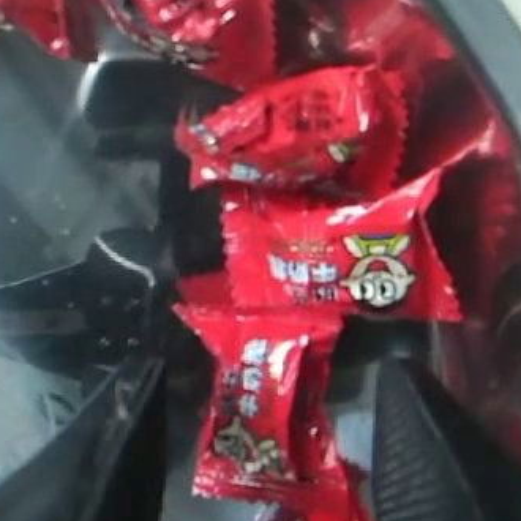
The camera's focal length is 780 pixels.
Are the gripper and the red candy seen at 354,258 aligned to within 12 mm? Nope.
